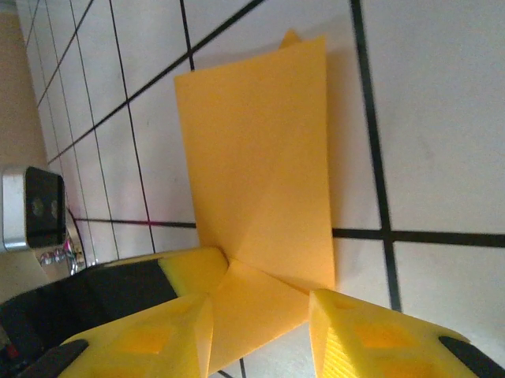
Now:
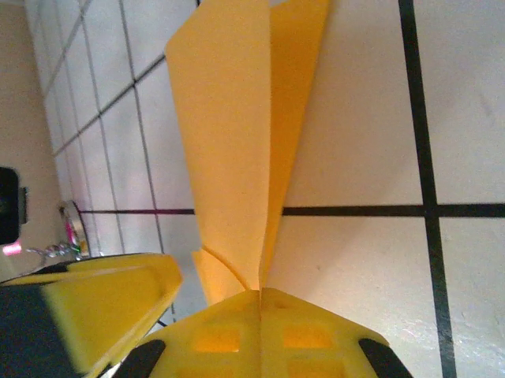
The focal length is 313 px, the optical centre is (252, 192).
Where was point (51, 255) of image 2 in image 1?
[47, 262]
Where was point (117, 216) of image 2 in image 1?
[112, 225]
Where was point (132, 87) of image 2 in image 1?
[126, 106]
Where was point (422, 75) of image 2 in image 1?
[377, 121]
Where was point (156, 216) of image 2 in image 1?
[150, 227]
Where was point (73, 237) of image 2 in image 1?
[69, 244]
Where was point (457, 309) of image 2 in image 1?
hidden
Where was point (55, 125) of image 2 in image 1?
[49, 134]
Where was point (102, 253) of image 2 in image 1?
[97, 260]
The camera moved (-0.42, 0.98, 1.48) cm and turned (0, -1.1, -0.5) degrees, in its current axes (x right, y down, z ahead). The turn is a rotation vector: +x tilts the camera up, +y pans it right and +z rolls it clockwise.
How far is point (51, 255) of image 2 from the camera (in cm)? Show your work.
In image 1: (47, 262)
Lens distortion: small
Without the rotation = (47, 262) rotated by (0, 1.1, 0.5) degrees = (55, 259)
Parallax in x = 55 - 51 = 4 px, too small to triangulate
Depth by eye ≈ 47.4 cm
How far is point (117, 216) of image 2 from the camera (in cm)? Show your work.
In image 1: (112, 225)
Lens distortion: small
Without the rotation = (112, 225) rotated by (0, 1.1, 0.5) degrees = (119, 224)
Parallax in y = 224 - 216 = 8 px, too small to triangulate
Depth by eye ≈ 32.1 cm
